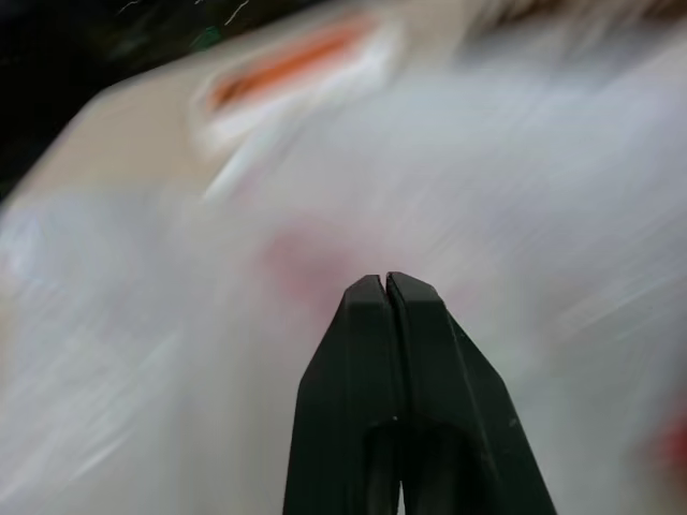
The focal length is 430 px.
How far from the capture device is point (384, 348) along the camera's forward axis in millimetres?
66

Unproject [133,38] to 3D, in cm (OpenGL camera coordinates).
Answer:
(-44.4, 45.1, -85.0)

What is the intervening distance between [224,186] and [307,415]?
0.272m

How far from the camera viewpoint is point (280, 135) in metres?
0.338

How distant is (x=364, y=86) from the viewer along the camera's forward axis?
0.348 metres

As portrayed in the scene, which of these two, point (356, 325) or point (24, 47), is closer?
point (356, 325)

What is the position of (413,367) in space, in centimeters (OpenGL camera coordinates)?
(0.9, -1.6, -6.2)

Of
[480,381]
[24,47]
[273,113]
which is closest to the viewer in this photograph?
[480,381]

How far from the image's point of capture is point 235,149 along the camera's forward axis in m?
0.343

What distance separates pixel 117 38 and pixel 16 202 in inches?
23.54

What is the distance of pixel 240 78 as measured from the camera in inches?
15.44

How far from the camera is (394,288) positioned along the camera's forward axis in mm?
82

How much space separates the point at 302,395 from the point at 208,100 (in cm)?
37.6

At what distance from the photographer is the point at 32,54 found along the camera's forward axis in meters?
0.810

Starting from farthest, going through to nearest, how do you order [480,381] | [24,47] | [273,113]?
[24,47]
[273,113]
[480,381]

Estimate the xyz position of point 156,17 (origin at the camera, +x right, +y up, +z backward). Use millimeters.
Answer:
(-396, 490, -845)

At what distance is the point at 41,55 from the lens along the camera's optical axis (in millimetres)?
815

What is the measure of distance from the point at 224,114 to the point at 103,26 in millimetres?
719

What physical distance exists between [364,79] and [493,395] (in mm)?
330

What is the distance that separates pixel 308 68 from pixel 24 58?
78.6cm

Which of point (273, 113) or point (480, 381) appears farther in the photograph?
point (273, 113)

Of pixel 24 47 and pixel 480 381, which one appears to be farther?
pixel 24 47

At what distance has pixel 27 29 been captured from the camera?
0.793 m
